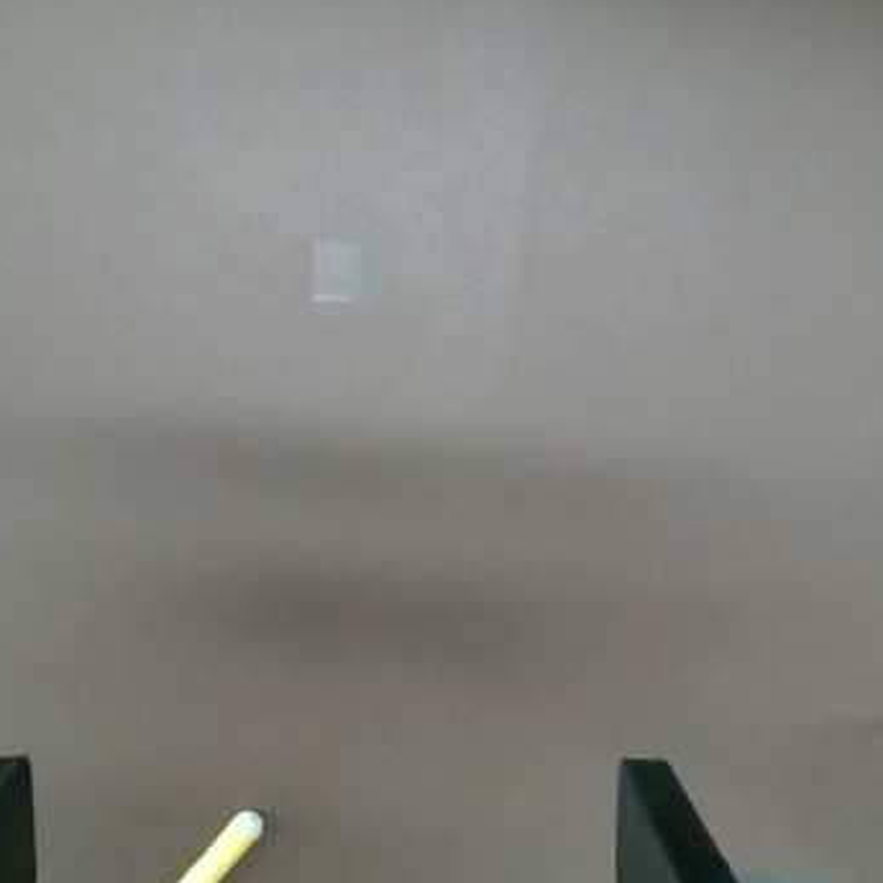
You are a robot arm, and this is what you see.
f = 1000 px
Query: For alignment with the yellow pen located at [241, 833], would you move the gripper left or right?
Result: Going by the photo, left.
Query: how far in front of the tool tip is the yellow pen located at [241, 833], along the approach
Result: Looks like 0.348 metres.
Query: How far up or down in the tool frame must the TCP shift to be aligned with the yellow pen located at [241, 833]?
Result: It's 0.196 metres down.
